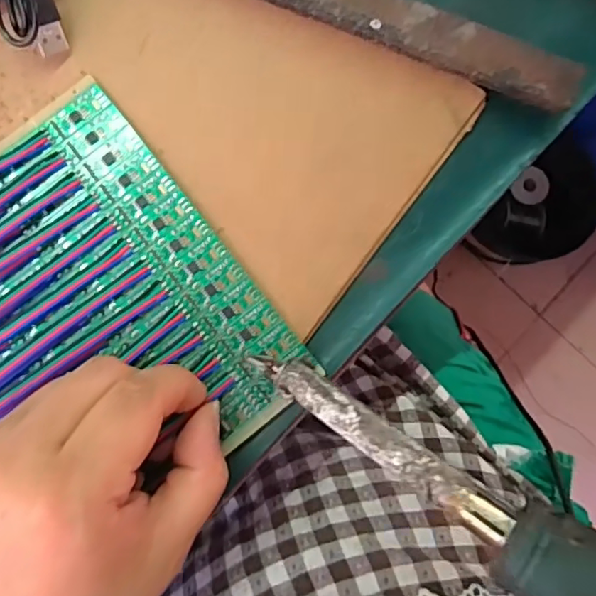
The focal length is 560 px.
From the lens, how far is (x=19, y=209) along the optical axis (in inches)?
9.17

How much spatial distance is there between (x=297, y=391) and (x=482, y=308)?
89.5 cm

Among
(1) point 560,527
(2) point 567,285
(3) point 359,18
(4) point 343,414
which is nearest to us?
(1) point 560,527

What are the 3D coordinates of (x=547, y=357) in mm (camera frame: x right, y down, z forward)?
(443, 97, 1058)

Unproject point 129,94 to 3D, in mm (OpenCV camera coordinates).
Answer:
(-75, -91, 236)

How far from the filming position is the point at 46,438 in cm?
18.1

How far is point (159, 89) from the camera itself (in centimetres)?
23.8

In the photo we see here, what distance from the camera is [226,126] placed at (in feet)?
0.80

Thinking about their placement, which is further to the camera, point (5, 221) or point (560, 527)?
point (5, 221)

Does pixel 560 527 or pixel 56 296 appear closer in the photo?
pixel 560 527

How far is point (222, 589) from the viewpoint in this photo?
0.31m

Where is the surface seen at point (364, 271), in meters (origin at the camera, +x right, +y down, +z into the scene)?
(0.029, -0.013, 0.251)

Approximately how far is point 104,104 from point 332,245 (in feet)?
0.39

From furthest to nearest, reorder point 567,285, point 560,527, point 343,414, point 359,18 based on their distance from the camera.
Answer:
point 567,285, point 359,18, point 343,414, point 560,527

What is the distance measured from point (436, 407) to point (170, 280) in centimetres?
22.0

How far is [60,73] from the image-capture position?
9.21 inches

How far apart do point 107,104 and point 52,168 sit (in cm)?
3.7

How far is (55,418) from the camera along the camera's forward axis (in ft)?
0.61

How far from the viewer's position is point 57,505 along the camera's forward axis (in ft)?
0.56

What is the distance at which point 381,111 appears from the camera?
0.24m

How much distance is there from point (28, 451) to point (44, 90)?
154 millimetres

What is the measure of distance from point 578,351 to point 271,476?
86.9 centimetres
